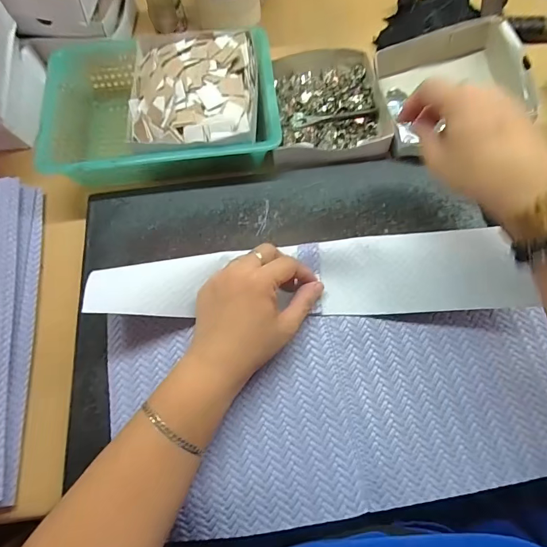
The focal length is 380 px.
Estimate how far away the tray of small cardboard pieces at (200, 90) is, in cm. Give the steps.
Edges: (130, 90), (258, 90)
Real size: about 14.0 cm
Size in pixels = 258 - 130 = 128 px
Distance = focal length * real size / size in pixels = 380 * 14.0 / 128 = 41.6 cm
